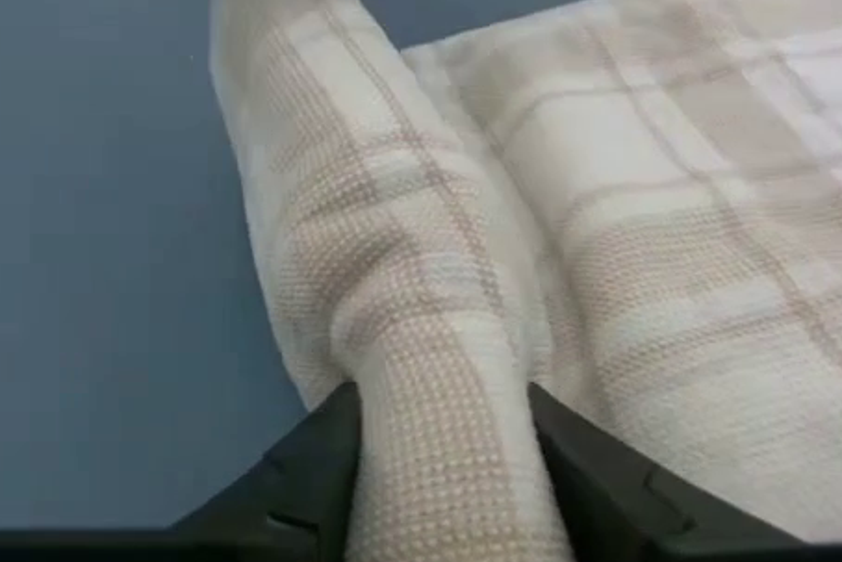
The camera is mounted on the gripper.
In the wrist camera frame, the gripper points at the plaid cloth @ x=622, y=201 by going up.
To line the gripper up with the plaid cloth, it needs to move 5.3 centimeters right.
In the gripper's forward direction, the gap from the tips to the plaid cloth measures 6.7 centimeters.
